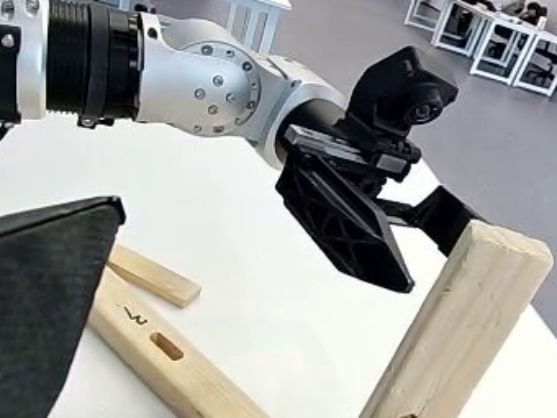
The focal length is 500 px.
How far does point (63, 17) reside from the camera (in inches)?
10.70

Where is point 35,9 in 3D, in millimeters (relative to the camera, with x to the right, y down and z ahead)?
(-118, -99, 261)

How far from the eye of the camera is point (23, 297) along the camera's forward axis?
0.077 m

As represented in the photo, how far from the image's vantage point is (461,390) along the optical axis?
0.203 m

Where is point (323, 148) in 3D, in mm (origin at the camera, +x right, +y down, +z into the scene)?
(23, -31, 251)

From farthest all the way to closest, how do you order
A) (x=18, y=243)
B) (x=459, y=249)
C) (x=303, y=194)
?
(x=303, y=194) > (x=459, y=249) > (x=18, y=243)

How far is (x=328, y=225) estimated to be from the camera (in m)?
0.231

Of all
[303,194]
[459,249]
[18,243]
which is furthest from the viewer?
[303,194]

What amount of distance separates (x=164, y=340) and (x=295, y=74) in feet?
0.723

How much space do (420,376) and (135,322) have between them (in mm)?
262

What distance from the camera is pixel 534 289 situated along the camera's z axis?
7.28 inches

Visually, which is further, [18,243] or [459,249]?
[459,249]

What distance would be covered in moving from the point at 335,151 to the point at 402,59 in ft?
0.217

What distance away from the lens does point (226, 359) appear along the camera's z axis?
1.368 feet

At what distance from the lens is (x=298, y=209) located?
0.251 metres

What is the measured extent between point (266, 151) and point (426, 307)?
16.7 centimetres

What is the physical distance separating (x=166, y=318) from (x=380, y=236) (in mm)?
276

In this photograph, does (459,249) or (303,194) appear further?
(303,194)

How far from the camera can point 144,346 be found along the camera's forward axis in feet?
1.260

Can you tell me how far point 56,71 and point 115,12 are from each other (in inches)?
1.80

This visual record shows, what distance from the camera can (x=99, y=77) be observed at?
279mm

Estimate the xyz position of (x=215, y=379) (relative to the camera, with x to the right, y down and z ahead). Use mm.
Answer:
(-43, 120, 369)

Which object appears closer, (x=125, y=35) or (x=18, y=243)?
(x=18, y=243)
